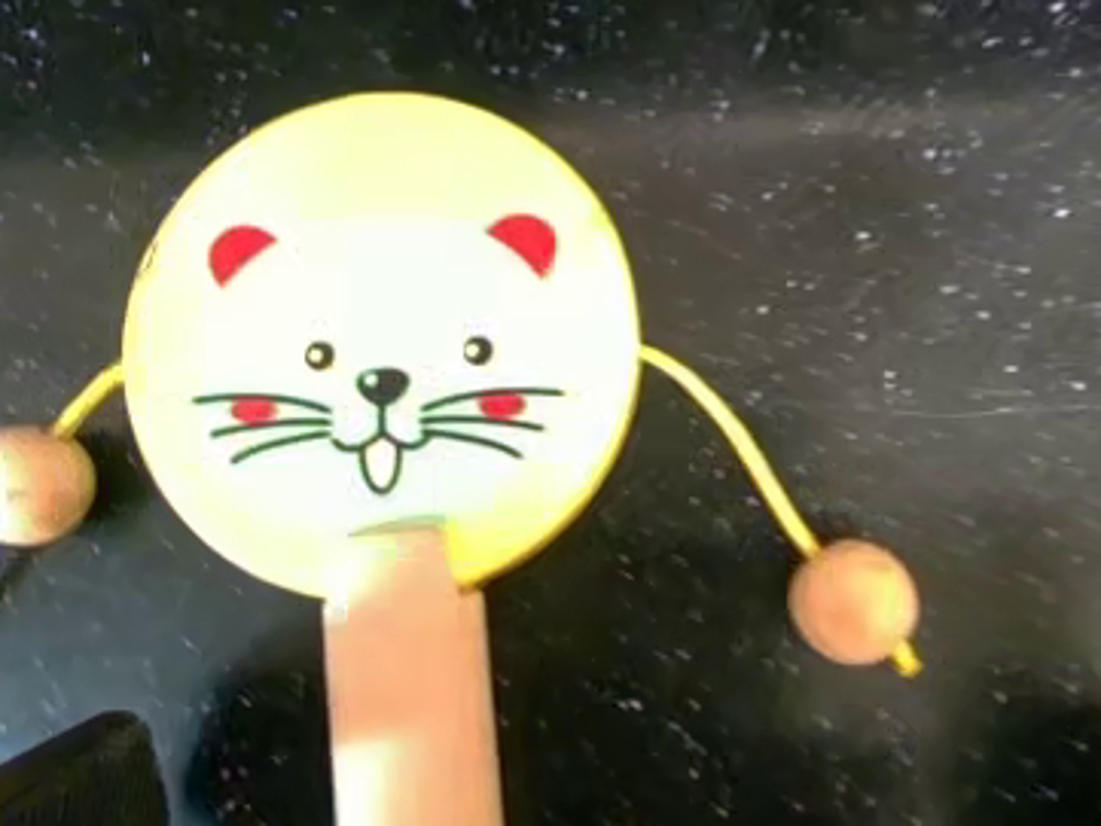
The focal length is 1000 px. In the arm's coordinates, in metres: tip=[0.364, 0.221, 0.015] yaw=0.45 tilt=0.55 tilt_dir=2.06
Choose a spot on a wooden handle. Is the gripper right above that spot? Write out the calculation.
Wooden handle: at (416, 763)
Where the gripper would land: (639, 729)
Gap right in the picture ≈ -0.019 m
Gap up in the picture ≈ 0.002 m
Picture right, in the arm's axes = (cos(yaw), sin(yaw)) = (cos(0.45), sin(0.45)) = (0.900, 0.435)
Picture up, in the arm's axes = (-sin(yaw), cos(yaw)) = (-0.435, 0.900)
Move = gap right * picture right + gap up * picture up = -0.019 * (0.900, 0.435) + 0.002 * (-0.435, 0.900) = (-0.018, -0.006) m
Target = tip + move = (0.364, 0.221) + (-0.018, -0.006) = (0.346, 0.215) m
Length of the move = sqrt((-0.018)^2 + (-0.006)^2) = 0.019 m
Lined up (within 0.02 m)? 0.019 < 0.02, so yes
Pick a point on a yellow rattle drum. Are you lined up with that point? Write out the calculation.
Yellow rattle drum: at (388, 364)
Where the gripper would land: (639, 729)
Gap right in the picture ≈ -0.025 m
Gap up in the picture ≈ 0.036 m
Picture right, in the arm's axes = (cos(yaw), sin(yaw)) = (cos(0.45), sin(0.45)) = (0.900, 0.435)
Picture up, in the arm's axes = (-sin(yaw), cos(yaw)) = (-0.435, 0.900)
Move = gap right * picture right + gap up * picture up = -0.025 * (0.900, 0.435) + 0.036 * (-0.435, 0.900) = (-0.038, 0.022) m
Target = tip + move = (0.364, 0.221) + (-0.038, 0.022) = (0.326, 0.243) m
Length of the move = sqrt((-0.038)^2 + 0.022^2) = 0.044 m
Lined up (within 0.02 m)? 0.044 >= 0.02, so no
